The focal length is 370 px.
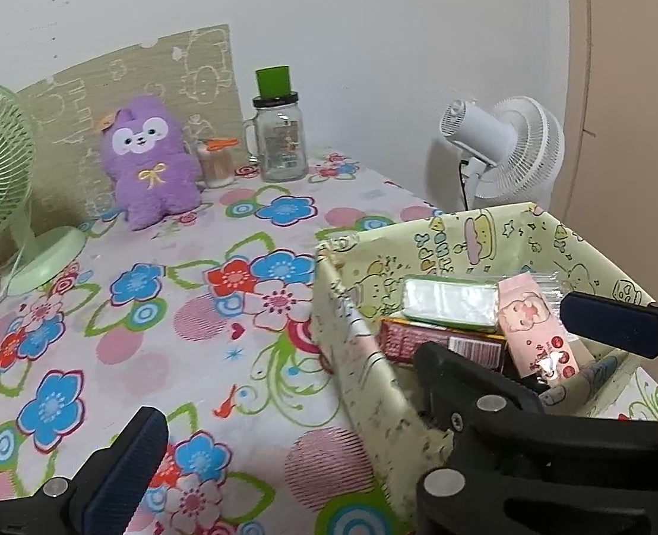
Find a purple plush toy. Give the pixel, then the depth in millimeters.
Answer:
(148, 161), 475 millimeters

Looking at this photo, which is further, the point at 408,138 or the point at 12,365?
the point at 408,138

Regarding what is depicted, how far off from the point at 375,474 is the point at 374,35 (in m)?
0.76

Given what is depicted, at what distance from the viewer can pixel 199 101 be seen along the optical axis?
22.65 inches

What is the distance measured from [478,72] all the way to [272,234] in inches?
29.55

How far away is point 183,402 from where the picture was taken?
248 millimetres

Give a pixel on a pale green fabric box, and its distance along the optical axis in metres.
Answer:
(364, 370), 0.161 metres

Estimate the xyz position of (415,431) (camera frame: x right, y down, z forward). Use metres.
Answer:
(0.033, 0.060, 0.123)

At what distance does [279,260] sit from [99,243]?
12.24 inches

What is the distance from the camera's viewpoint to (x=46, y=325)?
13.16 inches

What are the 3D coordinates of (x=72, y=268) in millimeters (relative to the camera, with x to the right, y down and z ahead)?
(-364, -9, 430)

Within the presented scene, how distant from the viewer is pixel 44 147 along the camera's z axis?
1.524 ft

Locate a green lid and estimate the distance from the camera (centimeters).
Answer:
(274, 82), 49.5 centimeters

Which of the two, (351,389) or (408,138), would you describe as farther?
(408,138)

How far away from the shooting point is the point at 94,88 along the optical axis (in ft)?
1.53

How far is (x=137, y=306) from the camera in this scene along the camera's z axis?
1.139 feet

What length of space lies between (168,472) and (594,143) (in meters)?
1.31

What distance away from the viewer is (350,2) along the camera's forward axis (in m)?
0.59

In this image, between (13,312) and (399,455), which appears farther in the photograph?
(13,312)

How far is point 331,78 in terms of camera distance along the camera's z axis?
2.174 feet
